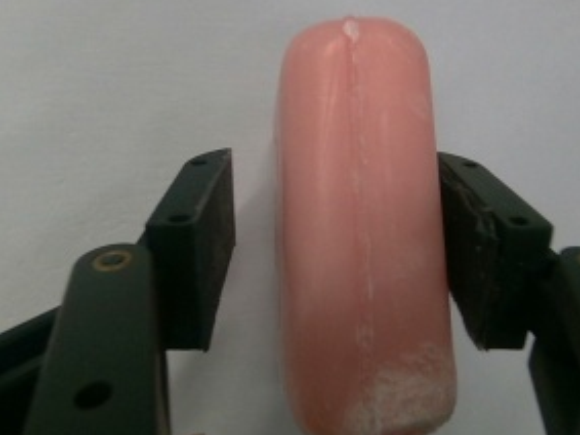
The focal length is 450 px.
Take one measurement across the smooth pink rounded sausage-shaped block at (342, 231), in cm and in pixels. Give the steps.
Real span ≈ 2.7 cm
Endpoints: (279, 235), (440, 225)
Apparent span = sqrt((440 - 279)^2 + (235 - 225)^2) = 161 px
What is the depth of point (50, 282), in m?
0.120
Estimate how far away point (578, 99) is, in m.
0.143
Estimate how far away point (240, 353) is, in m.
0.121
